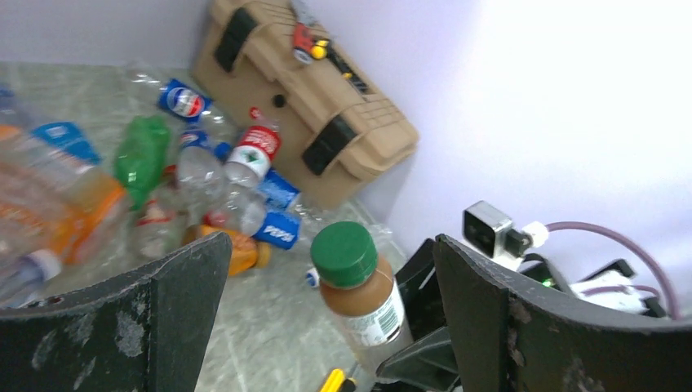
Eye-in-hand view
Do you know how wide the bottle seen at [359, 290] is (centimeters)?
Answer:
4.7 cm
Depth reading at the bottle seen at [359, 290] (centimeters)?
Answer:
22.0 cm
